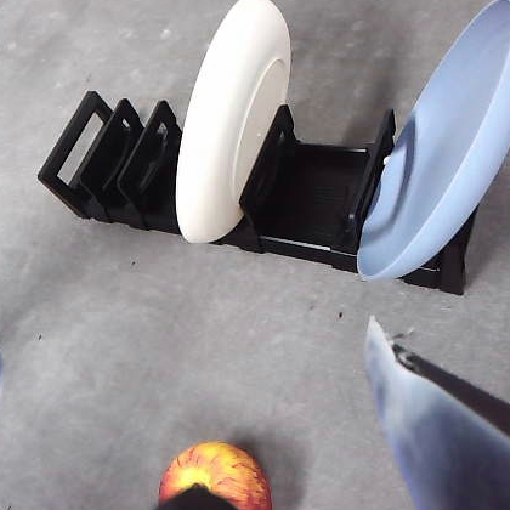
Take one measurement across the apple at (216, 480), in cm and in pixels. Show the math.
Actual span: about 6.9 cm
Endpoints: (171, 463), (270, 501)
Span in the image = sqrt((270 - 171)^2 + (501 - 463)^2) = 106 px
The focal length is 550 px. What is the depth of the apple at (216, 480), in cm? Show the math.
Distance = focal length * actual span / span in the image = 550 * 6.9 / 106 = 35.8 cm
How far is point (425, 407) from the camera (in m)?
0.106
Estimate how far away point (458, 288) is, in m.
0.409
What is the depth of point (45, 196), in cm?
67.1
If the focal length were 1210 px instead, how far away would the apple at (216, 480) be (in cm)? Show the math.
Distance = focal length * actual span / span in the image = 1210 * 6.9 / 106 = 78.8 cm
